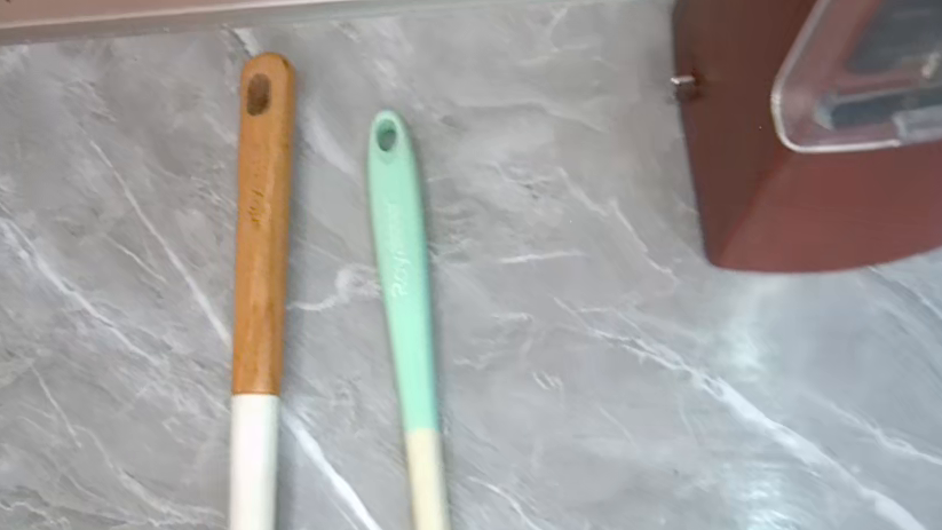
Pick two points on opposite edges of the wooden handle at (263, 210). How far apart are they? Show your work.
Actual size: about 11.9 cm
Edges: (258, 392), (269, 54)
Apparent size = sqrt((269 - 258)^2 + (392 - 54)^2) = 338 px
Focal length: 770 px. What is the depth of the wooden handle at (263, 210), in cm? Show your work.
Distance from the camera = focal length * actual size / apparent size = 770 * 11.9 / 338 = 27.1 cm
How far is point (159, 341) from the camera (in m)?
0.291
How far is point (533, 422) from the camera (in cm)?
26.4
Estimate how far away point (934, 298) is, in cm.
25.4
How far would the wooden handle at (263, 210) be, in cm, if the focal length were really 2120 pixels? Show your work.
Distance from the camera = focal length * actual size / apparent size = 2120 * 11.9 / 338 = 74.6 cm
